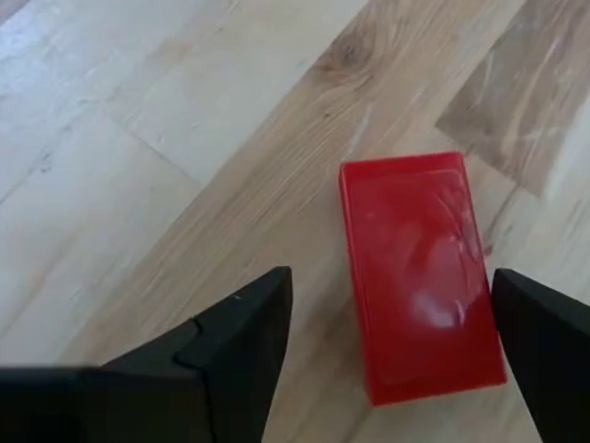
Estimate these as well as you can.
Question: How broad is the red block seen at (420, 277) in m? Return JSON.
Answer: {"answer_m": 0.04}

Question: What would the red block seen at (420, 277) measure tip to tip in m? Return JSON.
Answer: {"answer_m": 0.06}

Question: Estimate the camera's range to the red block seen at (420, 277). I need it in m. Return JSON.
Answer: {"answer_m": 0.11}

